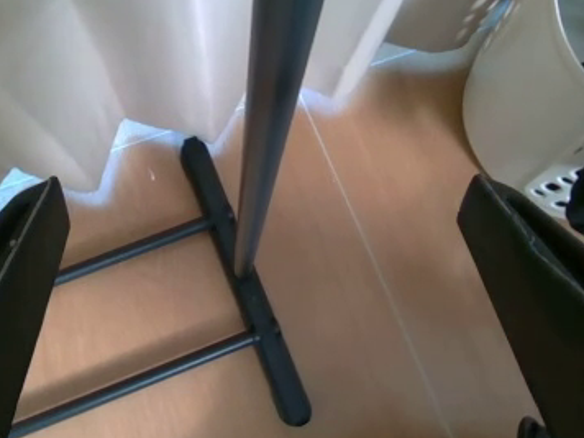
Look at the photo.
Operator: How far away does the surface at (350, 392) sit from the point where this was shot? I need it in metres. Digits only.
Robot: 0.722
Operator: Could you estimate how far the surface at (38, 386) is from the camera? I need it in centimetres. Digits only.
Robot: 67.5
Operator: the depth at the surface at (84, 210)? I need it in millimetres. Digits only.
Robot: 747
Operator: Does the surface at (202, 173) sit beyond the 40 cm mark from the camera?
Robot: yes
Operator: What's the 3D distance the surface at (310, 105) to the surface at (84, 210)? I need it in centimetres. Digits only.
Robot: 37.3
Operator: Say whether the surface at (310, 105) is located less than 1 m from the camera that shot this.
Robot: yes
